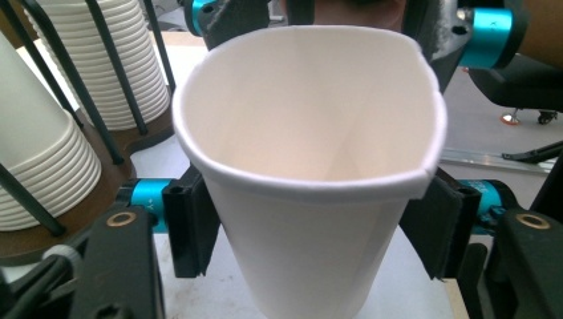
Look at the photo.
depth of the surface at (561, 125)
(Unit: m) Reply in plain English. Answer: That's 1.239 m.
Please report the distance between the lens and the surface at (262, 113). (Unit: m) Reply in plain English. Answer: It's 0.093 m away.
I want the one farther from the camera, the surface at (25, 137) or the surface at (495, 122). Reply in plain English. Answer: Farther: the surface at (495, 122)
Is it the case that the surface at (194, 287) lies farther from the camera than the surface at (85, 180)? Yes or no? Answer: no
Tell me the distance between the surface at (561, 125) and the surface at (25, 137). (Unit: m) Reply in plain English. Answer: About 1.735 m, straight-line.
Say the depth of the surface at (137, 84). (Unit: m) Reply in plain English. Answer: I'd estimate 0.238 m.
Can you estimate how far the surface at (137, 84) is from the surface at (194, 287)? (Unit: m) Reply in plain English. Answer: About 0.170 m apart.
